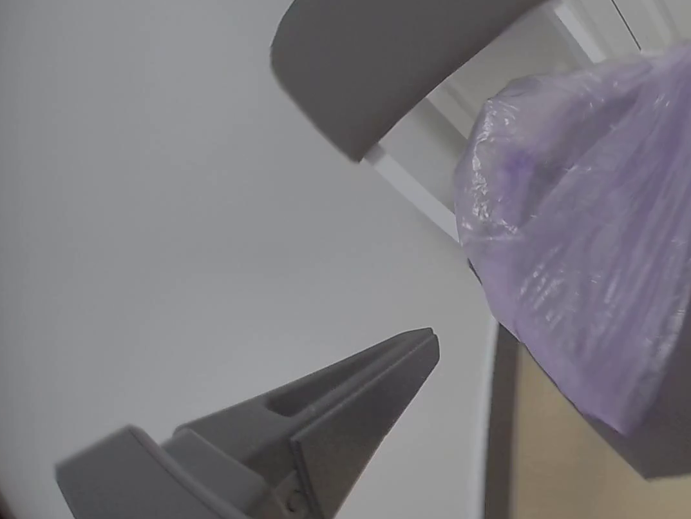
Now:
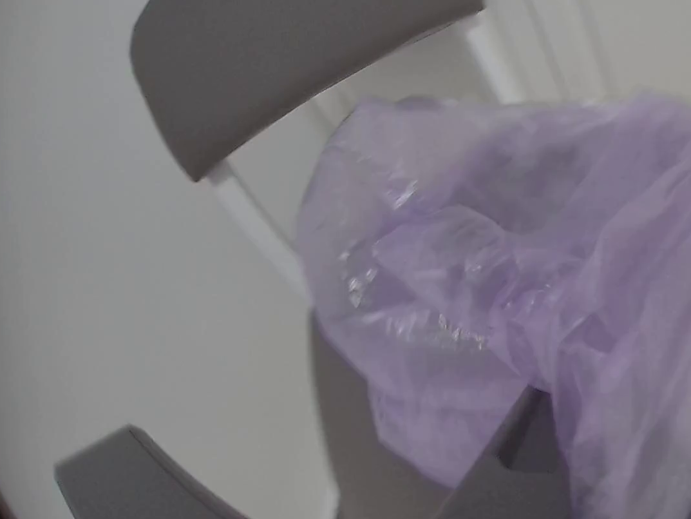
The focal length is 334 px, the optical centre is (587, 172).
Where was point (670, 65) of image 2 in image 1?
out of view
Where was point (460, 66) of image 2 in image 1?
[553, 41]
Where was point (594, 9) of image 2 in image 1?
out of view
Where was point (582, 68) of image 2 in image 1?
[654, 26]
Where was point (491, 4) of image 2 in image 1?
out of view
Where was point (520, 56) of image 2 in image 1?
[600, 24]
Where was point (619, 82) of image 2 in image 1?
[687, 33]
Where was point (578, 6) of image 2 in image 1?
out of view
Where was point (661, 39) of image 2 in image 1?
out of view
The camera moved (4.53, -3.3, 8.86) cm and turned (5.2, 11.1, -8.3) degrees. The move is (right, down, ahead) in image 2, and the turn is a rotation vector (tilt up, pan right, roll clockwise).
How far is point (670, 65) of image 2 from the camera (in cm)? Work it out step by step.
Match in image 1: out of view, so can't triangulate
Depth by eye ≈ 50.3 cm
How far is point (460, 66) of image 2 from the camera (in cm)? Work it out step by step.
Match in image 1: (553, 41)
Lens distortion: too large to triangulate
Depth by eye ≈ 43.4 cm
